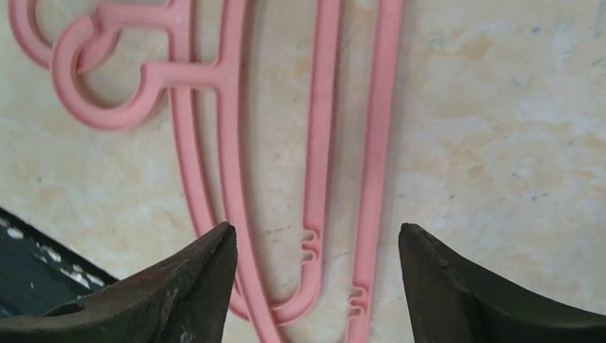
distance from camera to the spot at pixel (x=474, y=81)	26.1 cm
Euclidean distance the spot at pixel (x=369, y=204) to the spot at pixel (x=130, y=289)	21.1 cm
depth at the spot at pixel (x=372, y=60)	26.8 cm
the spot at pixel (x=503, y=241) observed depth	27.3 cm
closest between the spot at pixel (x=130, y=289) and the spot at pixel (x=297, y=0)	the spot at pixel (x=130, y=289)
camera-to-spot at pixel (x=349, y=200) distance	28.4 cm
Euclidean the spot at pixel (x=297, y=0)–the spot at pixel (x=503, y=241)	21.4 cm
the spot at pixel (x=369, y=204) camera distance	28.3 cm
